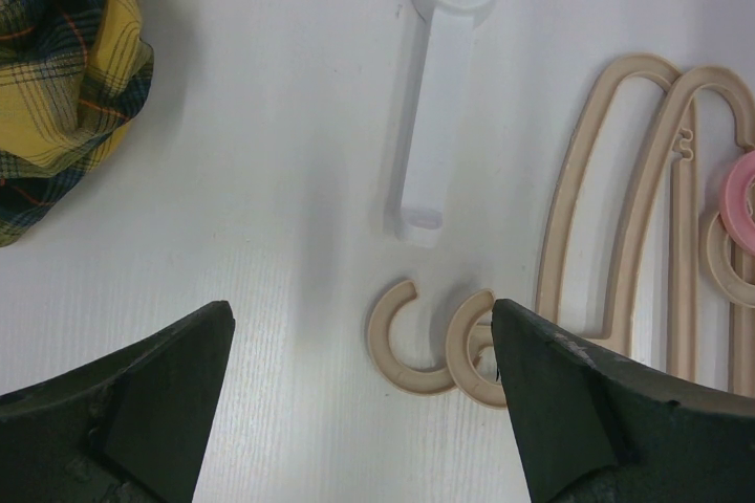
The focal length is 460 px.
Whether the beige hook at pixel (469,335) is to the gripper's right.
Answer:
Yes
side-to-side offset of the yellow-black plaid cloth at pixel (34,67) from fingertips
Answer:
5.9 inches to the left
